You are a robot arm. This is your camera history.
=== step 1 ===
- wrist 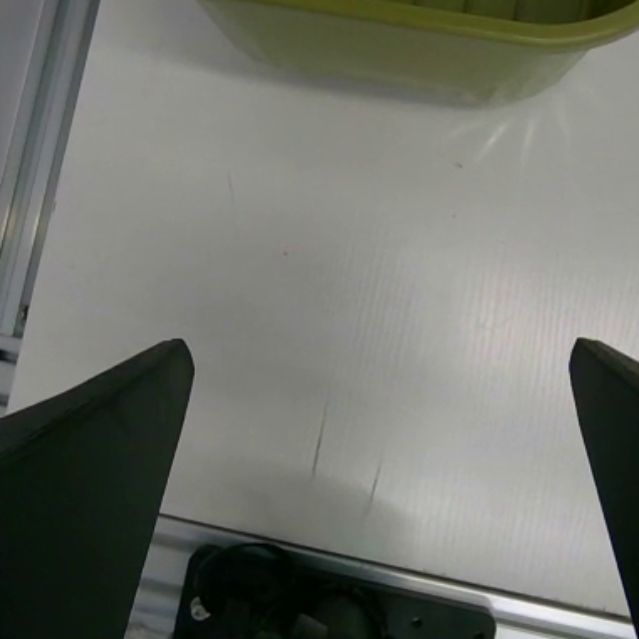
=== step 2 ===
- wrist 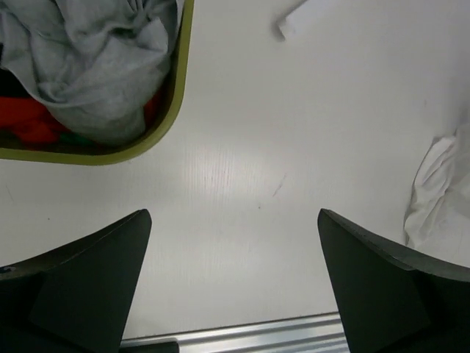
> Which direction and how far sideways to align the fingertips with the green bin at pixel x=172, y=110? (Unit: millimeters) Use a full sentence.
For the fingers to line up with the green bin at pixel x=172, y=110, the hand should shift 56 mm left.
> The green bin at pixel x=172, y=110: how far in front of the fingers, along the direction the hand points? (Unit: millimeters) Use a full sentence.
Looking down the gripper's axis, the fingertips are behind the green bin at pixel x=172, y=110 by 132 mm.
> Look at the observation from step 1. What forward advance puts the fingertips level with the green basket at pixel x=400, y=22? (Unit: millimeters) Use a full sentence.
Depth-wise, along the approach, the green basket at pixel x=400, y=22 lies in front of the fingers by 164 mm.
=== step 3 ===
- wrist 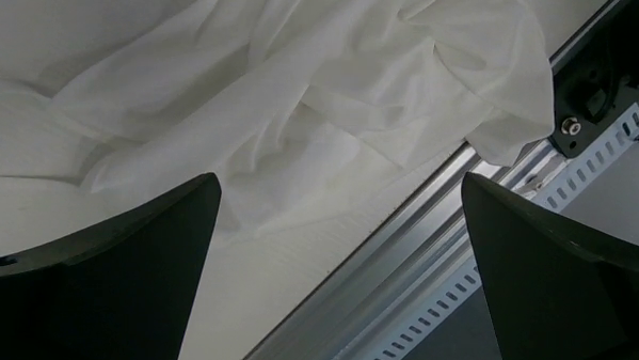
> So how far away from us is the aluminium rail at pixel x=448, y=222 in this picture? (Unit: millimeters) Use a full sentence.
The aluminium rail at pixel x=448, y=222 appears at a camera distance of 331 mm.
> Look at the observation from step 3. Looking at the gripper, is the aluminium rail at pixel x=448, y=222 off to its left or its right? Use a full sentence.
With the gripper as reference, the aluminium rail at pixel x=448, y=222 sits to the right.
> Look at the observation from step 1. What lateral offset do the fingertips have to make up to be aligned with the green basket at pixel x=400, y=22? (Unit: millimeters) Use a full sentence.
Relative to the jaws, the side-to-side position of the green basket at pixel x=400, y=22 is 7 mm right.
